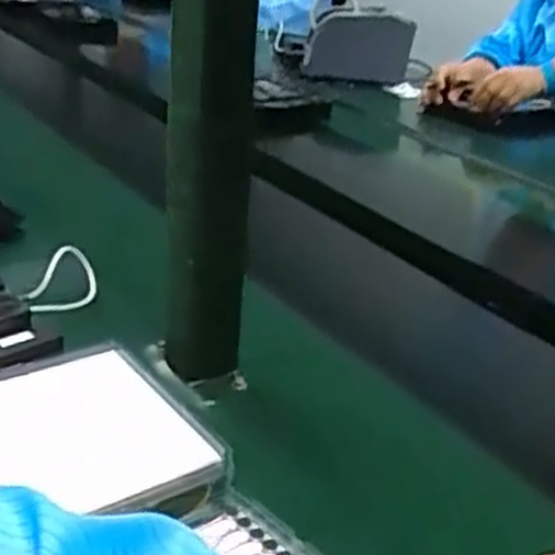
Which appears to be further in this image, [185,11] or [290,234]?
[290,234]

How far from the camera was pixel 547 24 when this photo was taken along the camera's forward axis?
1.632m

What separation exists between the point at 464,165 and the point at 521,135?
13.3 centimetres

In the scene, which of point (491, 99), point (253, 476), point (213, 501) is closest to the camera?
point (213, 501)

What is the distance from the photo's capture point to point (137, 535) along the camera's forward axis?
0.298 m

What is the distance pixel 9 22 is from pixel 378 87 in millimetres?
1261

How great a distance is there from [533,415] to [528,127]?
0.731 meters

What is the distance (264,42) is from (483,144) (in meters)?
0.784

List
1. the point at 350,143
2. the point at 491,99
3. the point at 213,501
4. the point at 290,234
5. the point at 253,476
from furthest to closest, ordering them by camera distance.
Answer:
the point at 350,143
the point at 491,99
the point at 290,234
the point at 253,476
the point at 213,501

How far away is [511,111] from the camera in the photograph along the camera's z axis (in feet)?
4.815

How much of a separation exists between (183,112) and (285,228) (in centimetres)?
41.7

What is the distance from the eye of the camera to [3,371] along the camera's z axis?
0.607m

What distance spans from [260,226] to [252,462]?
43.6 centimetres

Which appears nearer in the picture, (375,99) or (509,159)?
(509,159)

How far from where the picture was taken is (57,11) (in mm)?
2289

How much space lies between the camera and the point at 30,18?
2443 mm

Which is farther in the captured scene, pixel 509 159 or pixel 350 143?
pixel 350 143

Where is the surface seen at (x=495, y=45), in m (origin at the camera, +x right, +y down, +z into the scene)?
(0.437, -0.466, 1.703)

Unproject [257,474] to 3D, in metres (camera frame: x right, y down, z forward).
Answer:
(-0.014, 0.141, 0.601)

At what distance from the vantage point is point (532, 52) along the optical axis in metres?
1.642

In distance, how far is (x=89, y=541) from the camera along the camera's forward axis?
0.282 meters

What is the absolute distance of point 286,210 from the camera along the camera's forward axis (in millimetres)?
988

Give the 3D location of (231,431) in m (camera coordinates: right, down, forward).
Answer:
(-0.033, 0.112, 0.610)
